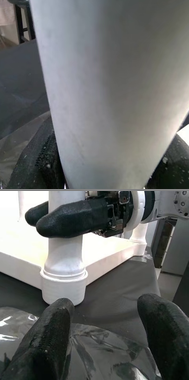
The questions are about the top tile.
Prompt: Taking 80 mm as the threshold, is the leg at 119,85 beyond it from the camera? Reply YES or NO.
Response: NO.

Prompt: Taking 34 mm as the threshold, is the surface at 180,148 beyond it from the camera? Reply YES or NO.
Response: YES.

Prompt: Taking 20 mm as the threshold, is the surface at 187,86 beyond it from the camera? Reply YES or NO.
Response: YES.

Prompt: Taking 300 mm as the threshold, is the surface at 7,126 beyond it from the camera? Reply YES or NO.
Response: NO.

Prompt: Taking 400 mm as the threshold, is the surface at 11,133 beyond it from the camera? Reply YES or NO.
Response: NO.

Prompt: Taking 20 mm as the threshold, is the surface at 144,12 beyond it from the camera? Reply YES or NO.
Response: YES.

